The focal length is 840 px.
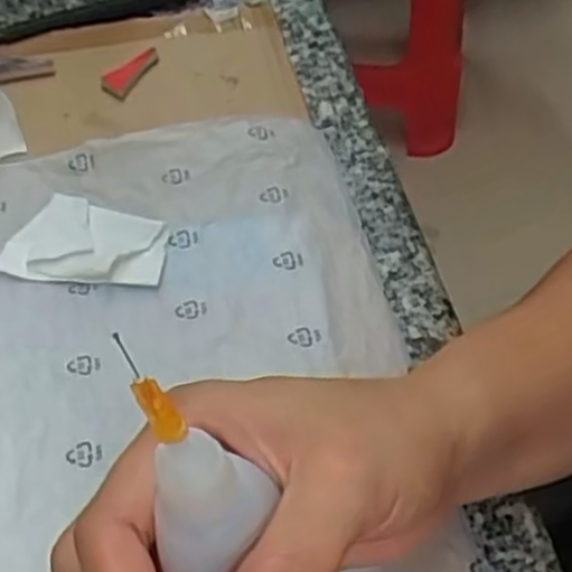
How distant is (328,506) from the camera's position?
0.178 meters

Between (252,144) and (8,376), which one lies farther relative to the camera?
(252,144)

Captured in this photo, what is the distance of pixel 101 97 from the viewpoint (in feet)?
1.410

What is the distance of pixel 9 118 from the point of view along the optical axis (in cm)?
39.7

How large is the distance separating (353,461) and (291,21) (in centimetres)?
36.3

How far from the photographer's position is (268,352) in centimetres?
31.4

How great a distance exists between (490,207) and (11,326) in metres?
1.624

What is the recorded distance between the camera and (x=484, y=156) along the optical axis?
1.838 metres

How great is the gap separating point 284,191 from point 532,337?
0.140m

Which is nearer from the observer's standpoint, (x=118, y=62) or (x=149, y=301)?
(x=149, y=301)

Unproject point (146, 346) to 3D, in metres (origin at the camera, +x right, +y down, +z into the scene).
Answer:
(-0.052, 0.023, 0.312)

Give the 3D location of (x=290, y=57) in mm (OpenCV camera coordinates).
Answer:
(2, -125, 466)

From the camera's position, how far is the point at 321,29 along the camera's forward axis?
1.594ft

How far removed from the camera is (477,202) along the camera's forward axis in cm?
181.0

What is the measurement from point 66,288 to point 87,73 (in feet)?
0.522

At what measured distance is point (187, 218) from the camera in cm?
36.3

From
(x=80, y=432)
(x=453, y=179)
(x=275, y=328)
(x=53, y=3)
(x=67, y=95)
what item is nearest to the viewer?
(x=80, y=432)

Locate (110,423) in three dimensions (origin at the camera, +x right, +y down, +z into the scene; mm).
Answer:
(-62, 49, 293)

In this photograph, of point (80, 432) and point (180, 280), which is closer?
point (80, 432)

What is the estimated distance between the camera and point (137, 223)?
355 mm

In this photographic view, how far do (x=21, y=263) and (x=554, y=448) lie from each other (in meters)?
0.215

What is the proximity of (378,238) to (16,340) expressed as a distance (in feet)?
0.520

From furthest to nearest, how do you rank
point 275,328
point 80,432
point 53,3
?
point 53,3
point 275,328
point 80,432
